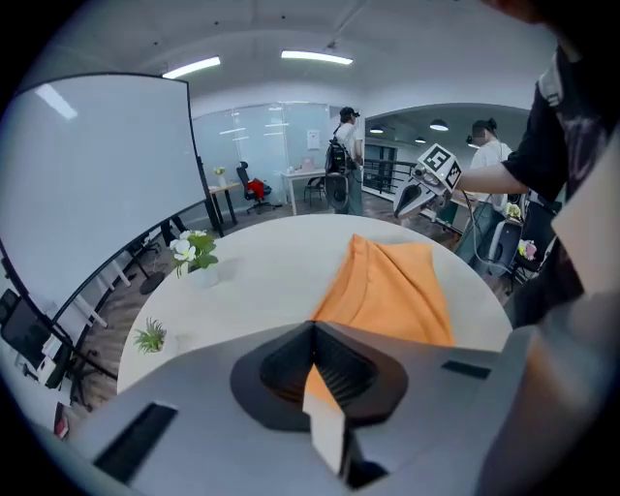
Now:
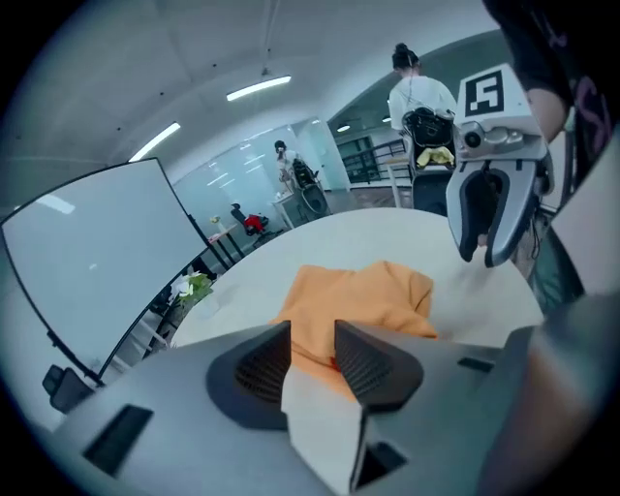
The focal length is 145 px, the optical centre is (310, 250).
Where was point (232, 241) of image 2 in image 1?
[228, 199]
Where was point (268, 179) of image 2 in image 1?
[285, 150]
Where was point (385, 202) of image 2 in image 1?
[390, 217]
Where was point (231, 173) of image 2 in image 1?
[248, 130]
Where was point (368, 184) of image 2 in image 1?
[379, 193]
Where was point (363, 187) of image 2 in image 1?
[373, 194]
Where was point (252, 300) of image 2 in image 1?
[262, 284]
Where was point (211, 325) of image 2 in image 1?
[204, 300]
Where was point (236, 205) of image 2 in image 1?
[244, 164]
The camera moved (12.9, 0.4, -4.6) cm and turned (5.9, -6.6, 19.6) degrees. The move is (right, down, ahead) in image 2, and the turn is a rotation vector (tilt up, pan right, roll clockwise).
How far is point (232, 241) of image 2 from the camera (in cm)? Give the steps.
Match in image 1: (228, 199)
Lens distortion: too large to triangulate
Depth ~ 272.3 cm
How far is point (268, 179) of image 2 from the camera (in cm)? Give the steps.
Match in image 1: (285, 150)
Lens distortion: too large to triangulate
Depth ~ 337.8 cm
